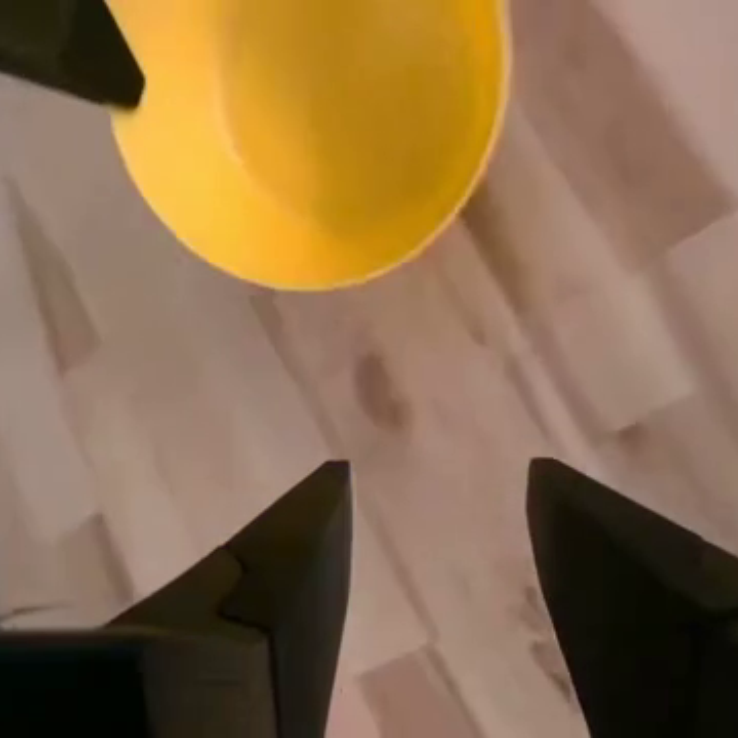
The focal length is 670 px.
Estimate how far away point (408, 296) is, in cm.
27.6
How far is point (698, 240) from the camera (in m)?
0.240
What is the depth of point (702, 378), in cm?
23.9
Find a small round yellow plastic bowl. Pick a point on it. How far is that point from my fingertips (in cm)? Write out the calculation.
Where the fingertips would meet: pixel (453, 487), depth ≈ 10.9 cm
Small round yellow plastic bowl: pixel (306, 136), depth ≈ 22.5 cm
Ahead = object depth - fingertip depth = 22.5 - 10.9 = 11.6 cm
Right of the fingertips ≈ -3.9 cm
Down from the fingertips ≈ -9.9 cm
Total distance = √(ahead² + right² + down²) = √(11.6² + (-3.9)² + (-9.9)²) = 15.7 cm
